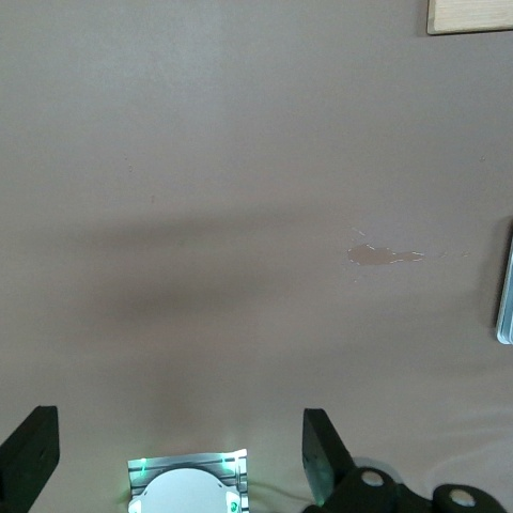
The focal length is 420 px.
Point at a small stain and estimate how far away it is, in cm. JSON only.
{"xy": [362, 255], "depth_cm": 58.7}
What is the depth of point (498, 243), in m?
0.594
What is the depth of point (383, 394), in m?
0.666
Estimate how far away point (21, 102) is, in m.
0.495
